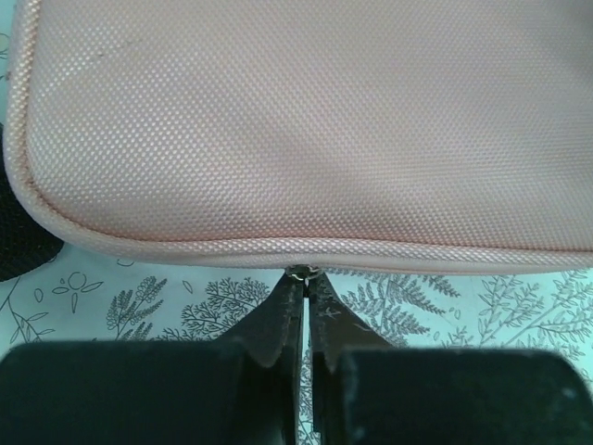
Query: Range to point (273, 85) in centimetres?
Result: Approximately 11.3 cm
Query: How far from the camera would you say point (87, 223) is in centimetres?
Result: Approximately 10.5 cm
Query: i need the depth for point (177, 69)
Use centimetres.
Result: Approximately 11.1 cm
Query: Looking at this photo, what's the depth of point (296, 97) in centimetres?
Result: Approximately 11.2 cm
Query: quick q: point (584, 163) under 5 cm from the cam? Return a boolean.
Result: False
